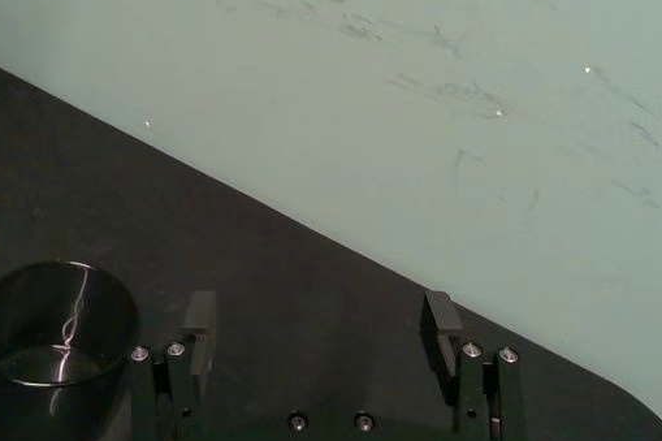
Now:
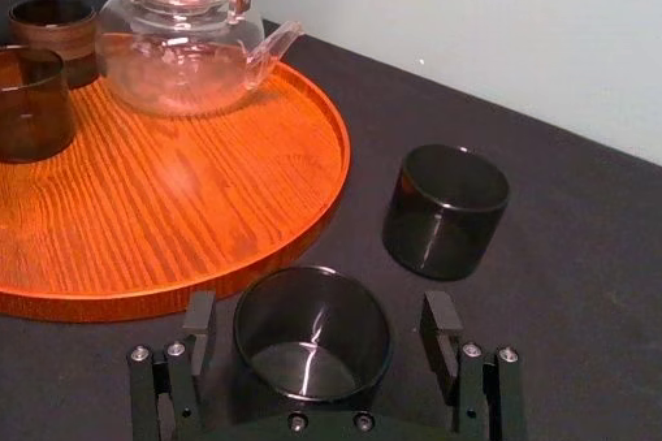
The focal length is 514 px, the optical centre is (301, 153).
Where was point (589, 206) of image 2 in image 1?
[287, 320]
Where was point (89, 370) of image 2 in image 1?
out of view
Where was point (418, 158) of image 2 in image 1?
[22, 280]
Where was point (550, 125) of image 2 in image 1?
[275, 211]
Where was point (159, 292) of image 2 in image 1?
out of view
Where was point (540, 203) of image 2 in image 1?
[227, 320]
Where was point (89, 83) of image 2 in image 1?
out of view
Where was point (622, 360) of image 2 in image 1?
out of view
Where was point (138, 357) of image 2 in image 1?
on the gripper
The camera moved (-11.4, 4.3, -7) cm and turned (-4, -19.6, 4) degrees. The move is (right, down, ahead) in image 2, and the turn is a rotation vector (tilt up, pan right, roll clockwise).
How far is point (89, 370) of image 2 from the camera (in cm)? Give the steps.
Same point in image 1: out of view, so can't triangulate
Depth ≈ 24.3 cm
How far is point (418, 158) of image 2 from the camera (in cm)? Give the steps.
Same point in image 1: (22, 280)
Lens distortion: small
With the camera's turn undone = (22, 280) rotated by (4, 19.6, -4) degrees = (230, 242)
Parallax in x = 230 - 418 = -188 px
Pixels from centre = 230 - 301 = -71 px
Depth = (focal length · move right - pixels from centre · move ahead) / parallax = (514 · (-11.4) - (-71) · (-7)) / (-188) = (-5859.6 - 497) / (-188) = -6356.6 / (-188) = 33.8 cm
